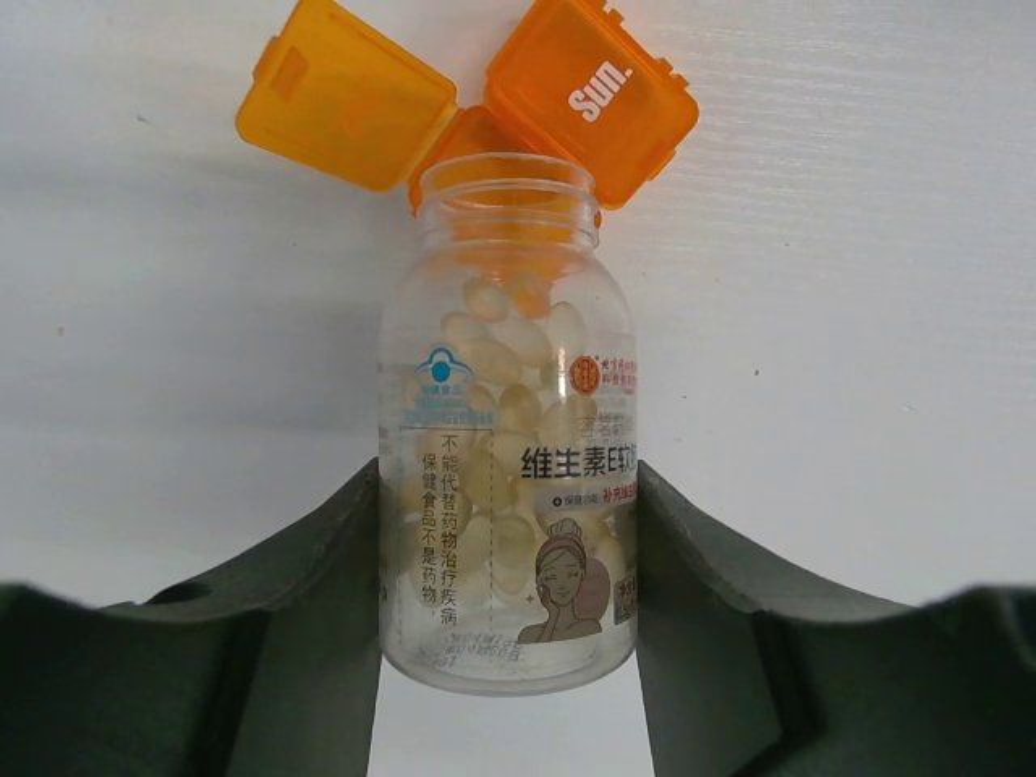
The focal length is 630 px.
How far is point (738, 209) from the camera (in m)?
0.163
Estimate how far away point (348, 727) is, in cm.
10.1
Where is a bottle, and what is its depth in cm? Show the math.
Position in the image: (509, 379)
Edge pixels: (508, 154), (508, 695)
Apparent span = 695 - 154 = 541 px
True span ≈ 9.5 cm
Depth = focal length × true span / apparent span = 630 × 9.5 / 541 = 11.1 cm
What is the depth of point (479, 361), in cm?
10.9
